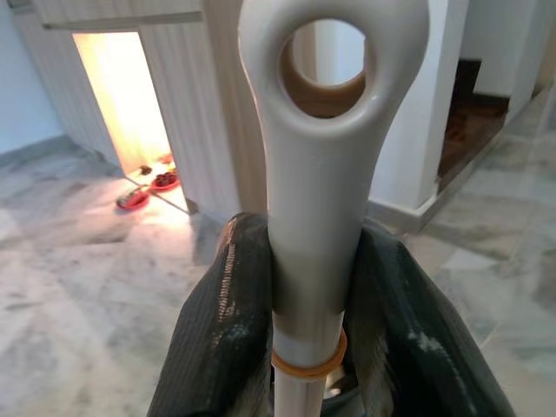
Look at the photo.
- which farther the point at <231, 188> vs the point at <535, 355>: The point at <231, 188>
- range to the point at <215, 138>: 111.0 centimetres
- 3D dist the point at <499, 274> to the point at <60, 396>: 126.8 centimetres
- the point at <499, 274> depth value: 107.9 centimetres
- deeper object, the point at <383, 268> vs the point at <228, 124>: The point at <228, 124>
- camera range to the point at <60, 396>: 88.8 centimetres
